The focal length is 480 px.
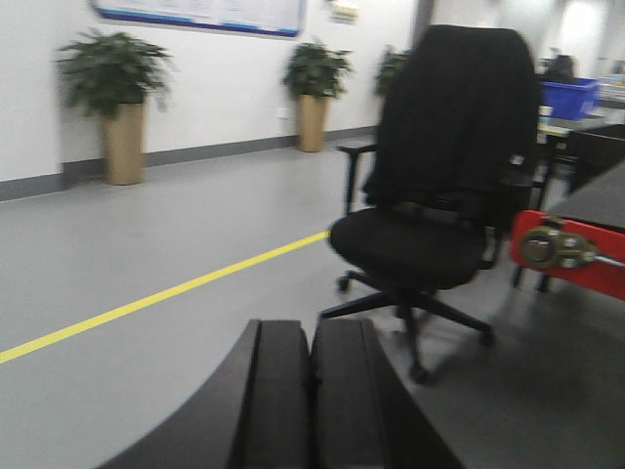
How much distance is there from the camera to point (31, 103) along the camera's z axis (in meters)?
2.72

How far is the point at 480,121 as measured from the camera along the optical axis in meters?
1.61

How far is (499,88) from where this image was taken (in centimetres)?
157.9

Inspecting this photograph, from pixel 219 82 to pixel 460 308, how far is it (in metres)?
2.27

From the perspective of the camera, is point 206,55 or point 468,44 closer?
point 468,44

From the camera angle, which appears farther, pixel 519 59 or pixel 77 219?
pixel 77 219

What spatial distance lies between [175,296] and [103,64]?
1.62 m

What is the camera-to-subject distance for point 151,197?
10.066 feet

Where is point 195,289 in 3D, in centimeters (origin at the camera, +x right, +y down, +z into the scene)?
(-47.0, 32.8, 203.5)

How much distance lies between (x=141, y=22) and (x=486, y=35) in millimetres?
2304

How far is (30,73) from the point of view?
104.82 inches

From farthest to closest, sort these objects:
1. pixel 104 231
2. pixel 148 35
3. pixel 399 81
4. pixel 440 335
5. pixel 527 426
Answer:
pixel 148 35 → pixel 104 231 → pixel 440 335 → pixel 399 81 → pixel 527 426

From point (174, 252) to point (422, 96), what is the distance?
1.39m

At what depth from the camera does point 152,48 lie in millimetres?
2996

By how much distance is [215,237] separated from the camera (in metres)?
2.55

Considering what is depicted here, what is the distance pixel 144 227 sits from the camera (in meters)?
2.62

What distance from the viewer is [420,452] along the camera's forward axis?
7.6 cm

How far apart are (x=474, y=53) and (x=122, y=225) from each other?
196.0 centimetres

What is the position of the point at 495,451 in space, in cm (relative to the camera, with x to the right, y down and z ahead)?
(52.5, 66.5, 133.8)

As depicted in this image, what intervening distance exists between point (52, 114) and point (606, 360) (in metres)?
3.04

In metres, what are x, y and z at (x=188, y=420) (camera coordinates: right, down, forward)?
(-0.020, 0.035, 0.081)

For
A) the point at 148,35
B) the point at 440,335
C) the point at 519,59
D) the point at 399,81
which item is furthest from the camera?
the point at 148,35

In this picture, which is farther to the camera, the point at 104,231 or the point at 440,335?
the point at 104,231
